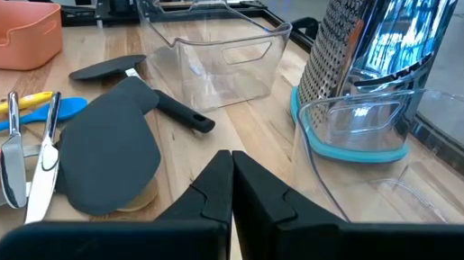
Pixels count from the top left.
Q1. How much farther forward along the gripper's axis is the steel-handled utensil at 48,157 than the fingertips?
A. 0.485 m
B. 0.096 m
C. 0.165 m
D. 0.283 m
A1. C

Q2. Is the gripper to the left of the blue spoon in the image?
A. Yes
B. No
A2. B

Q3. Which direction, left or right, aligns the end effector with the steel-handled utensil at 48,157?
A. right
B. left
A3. B

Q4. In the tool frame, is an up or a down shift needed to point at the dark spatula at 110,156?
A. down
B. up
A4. A

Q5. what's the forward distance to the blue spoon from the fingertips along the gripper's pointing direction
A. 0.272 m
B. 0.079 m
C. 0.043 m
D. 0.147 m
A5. A

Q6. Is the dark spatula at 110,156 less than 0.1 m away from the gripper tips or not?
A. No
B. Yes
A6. A

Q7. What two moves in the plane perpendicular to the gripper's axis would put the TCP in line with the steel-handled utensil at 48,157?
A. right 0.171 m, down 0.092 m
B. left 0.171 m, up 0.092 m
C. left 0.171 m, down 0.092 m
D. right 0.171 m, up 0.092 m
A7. C

